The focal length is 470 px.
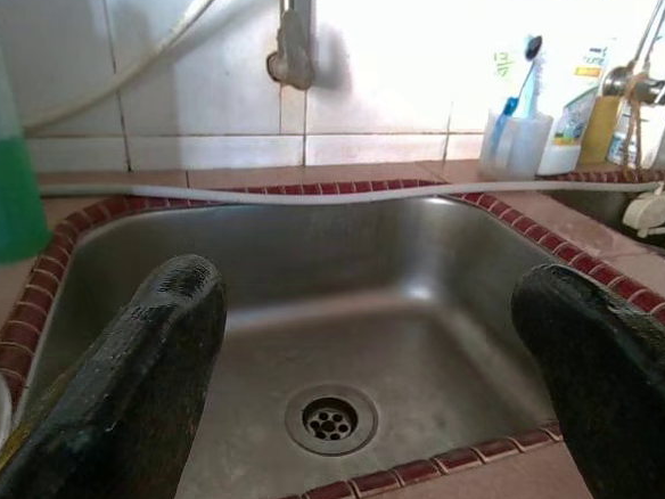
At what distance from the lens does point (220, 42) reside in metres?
0.457

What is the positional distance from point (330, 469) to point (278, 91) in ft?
1.244

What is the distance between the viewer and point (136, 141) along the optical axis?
47.3 centimetres

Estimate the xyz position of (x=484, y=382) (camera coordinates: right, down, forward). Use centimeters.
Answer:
(15.5, 13.5, 45.7)

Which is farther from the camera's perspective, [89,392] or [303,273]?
[303,273]

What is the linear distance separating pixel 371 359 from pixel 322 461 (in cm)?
13.4

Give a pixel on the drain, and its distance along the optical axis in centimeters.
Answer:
(330,417), 42.2 centimeters

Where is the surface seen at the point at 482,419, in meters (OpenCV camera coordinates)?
(0.141, 0.161, 0.423)

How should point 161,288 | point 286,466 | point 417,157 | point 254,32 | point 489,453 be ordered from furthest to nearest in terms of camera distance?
point 417,157 → point 254,32 → point 286,466 → point 489,453 → point 161,288

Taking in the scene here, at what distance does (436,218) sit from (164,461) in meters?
0.466

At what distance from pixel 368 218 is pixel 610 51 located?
0.353 meters

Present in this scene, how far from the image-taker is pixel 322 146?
1.782 feet

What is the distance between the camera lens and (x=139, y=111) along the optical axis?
0.462 m

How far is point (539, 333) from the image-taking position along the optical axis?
0.091 m

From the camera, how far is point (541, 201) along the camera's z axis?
0.492 metres

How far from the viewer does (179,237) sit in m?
0.437

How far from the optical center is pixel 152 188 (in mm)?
425

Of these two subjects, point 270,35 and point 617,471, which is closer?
point 617,471
